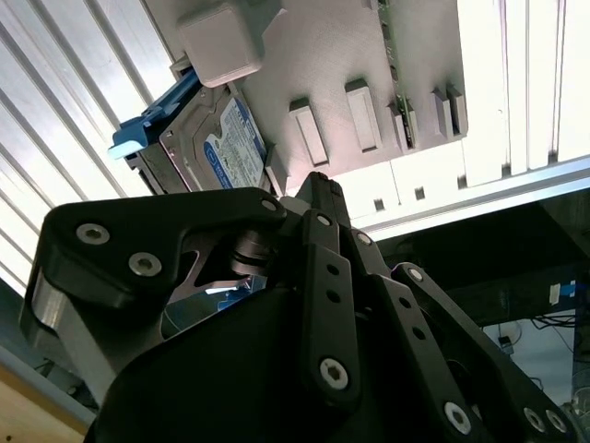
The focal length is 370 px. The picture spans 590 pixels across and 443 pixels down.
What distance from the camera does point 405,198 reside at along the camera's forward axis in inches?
13.97

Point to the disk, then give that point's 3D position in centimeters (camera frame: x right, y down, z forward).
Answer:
[220,137], at (-4.5, -5.0, 22.3)

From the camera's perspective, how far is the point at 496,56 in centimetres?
27.6

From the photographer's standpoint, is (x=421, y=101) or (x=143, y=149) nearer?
(x=143, y=149)

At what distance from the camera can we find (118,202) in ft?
0.285

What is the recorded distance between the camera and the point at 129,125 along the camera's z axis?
15.7 centimetres

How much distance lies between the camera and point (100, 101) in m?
0.308

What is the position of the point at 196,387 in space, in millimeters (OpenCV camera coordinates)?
(-16, 28, 60)

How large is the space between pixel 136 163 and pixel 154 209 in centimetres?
9.1

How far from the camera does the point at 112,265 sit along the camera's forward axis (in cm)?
7.1

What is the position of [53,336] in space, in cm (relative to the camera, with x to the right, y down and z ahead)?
(-5.4, 2.6, 8.1)

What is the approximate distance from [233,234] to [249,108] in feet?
0.691

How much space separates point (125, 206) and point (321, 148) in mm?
240

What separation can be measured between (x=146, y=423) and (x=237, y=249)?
6.3cm

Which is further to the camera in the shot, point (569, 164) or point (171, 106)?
point (569, 164)

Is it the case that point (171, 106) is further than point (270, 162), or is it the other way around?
point (270, 162)

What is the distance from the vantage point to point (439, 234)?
1.257 meters

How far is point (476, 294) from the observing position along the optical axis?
1.067 meters
